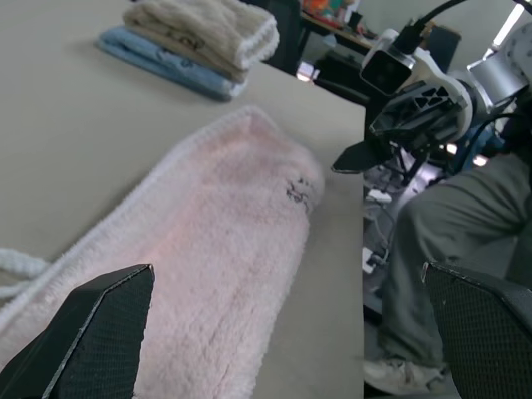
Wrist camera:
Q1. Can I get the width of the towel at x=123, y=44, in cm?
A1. 2.8 cm

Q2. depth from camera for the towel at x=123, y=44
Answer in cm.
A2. 46.4 cm

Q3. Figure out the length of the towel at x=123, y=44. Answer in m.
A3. 0.172 m

